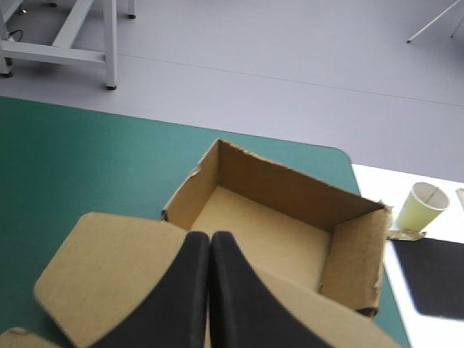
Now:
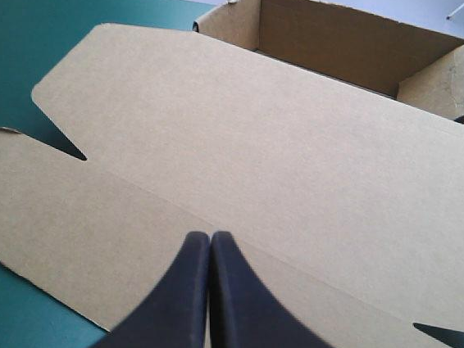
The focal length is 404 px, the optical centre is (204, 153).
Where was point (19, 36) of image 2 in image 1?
[14, 191]
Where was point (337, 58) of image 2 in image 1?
[285, 200]
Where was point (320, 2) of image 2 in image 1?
[267, 161]
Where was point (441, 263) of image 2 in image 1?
out of view
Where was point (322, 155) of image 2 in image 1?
out of view
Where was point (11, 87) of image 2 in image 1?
[12, 258]
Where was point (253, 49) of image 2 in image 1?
[216, 185]
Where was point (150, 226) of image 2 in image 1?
out of view
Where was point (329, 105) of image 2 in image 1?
hidden
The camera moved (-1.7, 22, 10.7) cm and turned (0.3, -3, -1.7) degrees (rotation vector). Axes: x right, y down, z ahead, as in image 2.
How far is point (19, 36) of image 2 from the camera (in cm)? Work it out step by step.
In image 1: (14, 191)
Lens distortion: small
Corrected for the turn = (14, 191) rotated by (-0.3, 3, 1.7) degrees = (38, 187)
Disparity in y = 187 − 36 = 151 px
Pixels from centre = 187 − 153 = 34 px
Depth = (focal length × move down − pixels from centre × move ahead) / disparity = (404 × 22 − 34 × 10.7) / 151 = (8888 − 363.8) / 151 = 8524.2 / 151 = 56.5 cm
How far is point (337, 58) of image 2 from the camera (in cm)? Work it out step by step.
In image 1: (285, 200)
Lens distortion: small
Corrected for the turn = (285, 200) rotated by (-0.3, 3, 1.7) degrees = (306, 205)
Disparity in y = 205 − 58 = 147 px
Pixels from centre = 205 − 153 = 52 px
Depth = (focal length × move down − pixels from centre × move ahead) / disparity = (404 × 22 − 52 × 10.7) / 147 = (8888 − 556.4) / 147 = 8331.6 / 147 = 56.7 cm
